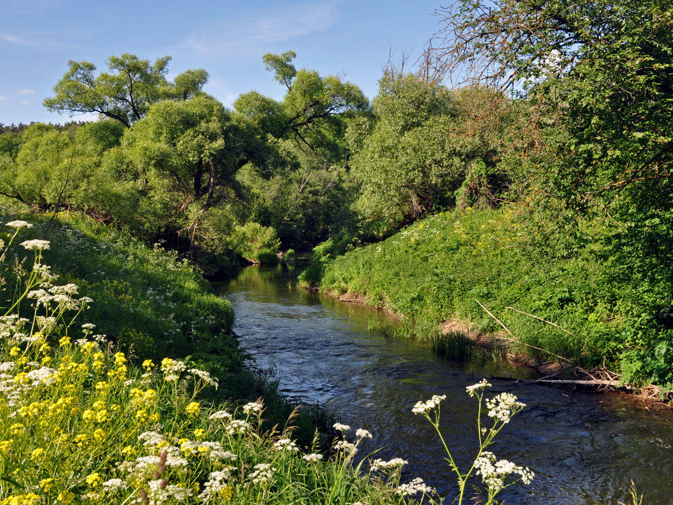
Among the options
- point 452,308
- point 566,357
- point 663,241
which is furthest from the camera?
point 452,308

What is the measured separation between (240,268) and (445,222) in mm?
19798

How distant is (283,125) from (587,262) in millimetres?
26064

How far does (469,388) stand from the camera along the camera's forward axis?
4.13 m

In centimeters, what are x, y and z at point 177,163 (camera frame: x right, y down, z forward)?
(-907, -506, 2572)

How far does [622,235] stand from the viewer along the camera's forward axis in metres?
9.72

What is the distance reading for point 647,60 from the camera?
7.55 m

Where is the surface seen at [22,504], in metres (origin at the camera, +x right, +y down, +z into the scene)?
(-1.62, 1.30, 2.33)

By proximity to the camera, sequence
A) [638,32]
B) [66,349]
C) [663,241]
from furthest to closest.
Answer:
[663,241] > [638,32] > [66,349]

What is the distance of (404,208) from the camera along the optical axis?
87.4 ft

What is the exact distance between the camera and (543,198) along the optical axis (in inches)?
345

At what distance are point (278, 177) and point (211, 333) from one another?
39.1 m

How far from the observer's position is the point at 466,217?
21.4 meters

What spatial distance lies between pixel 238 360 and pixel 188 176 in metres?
20.6

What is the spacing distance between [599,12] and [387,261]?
14.8 metres

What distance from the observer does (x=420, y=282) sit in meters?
17.9

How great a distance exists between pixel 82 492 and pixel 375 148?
25.0 metres

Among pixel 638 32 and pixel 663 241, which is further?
pixel 663 241

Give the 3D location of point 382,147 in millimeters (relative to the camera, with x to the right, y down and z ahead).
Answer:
(2689, -6116, 26231)

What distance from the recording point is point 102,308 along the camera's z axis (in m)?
9.17

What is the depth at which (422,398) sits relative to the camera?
9.46 meters

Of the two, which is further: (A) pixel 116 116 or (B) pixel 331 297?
(A) pixel 116 116

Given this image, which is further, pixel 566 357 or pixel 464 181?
pixel 464 181
